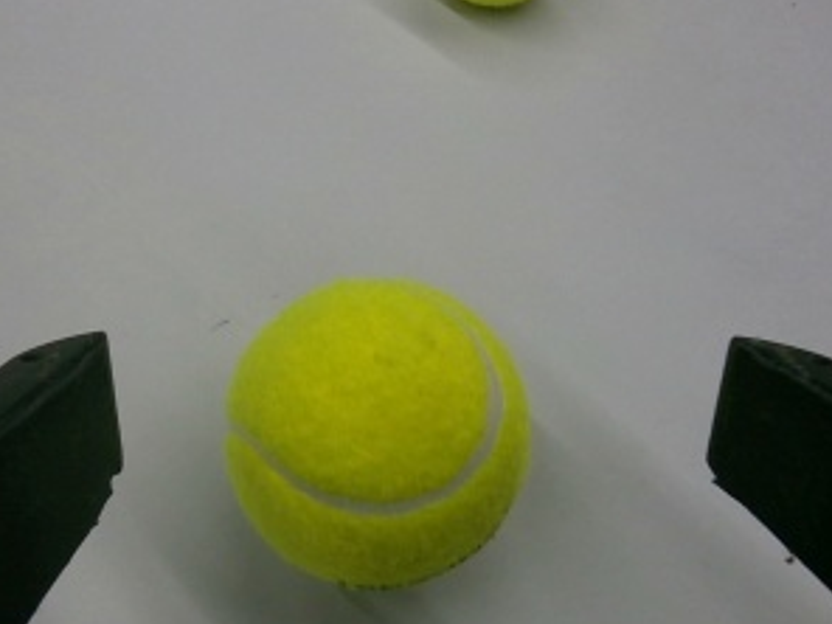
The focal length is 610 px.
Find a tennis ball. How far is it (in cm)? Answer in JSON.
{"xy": [378, 439], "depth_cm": 10.4}
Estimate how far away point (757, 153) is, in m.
0.238
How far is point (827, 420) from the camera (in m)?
0.072
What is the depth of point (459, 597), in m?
0.151
